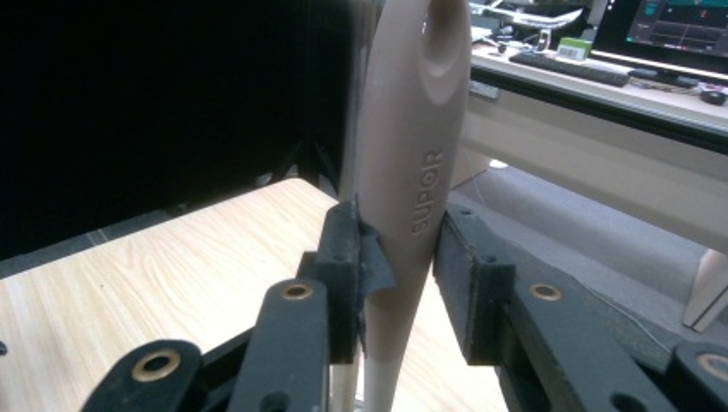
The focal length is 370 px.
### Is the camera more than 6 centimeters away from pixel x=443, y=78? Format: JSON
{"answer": true}

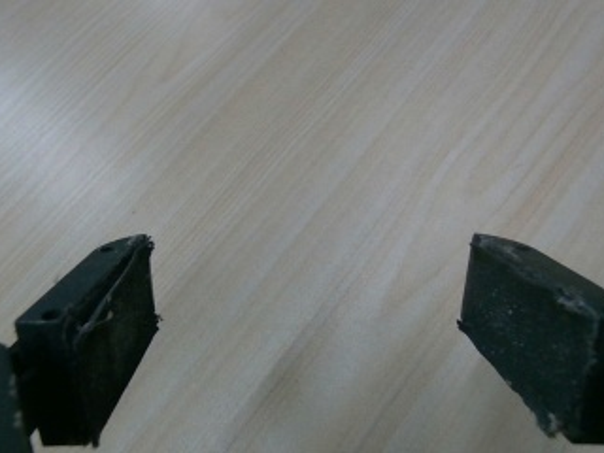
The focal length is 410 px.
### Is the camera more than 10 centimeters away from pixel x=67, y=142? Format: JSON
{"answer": true}

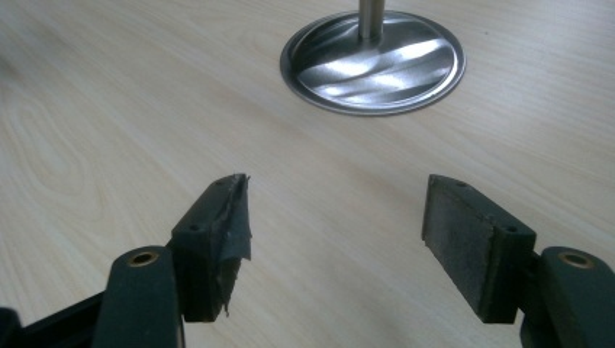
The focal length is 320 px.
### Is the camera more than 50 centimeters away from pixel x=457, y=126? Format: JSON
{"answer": false}

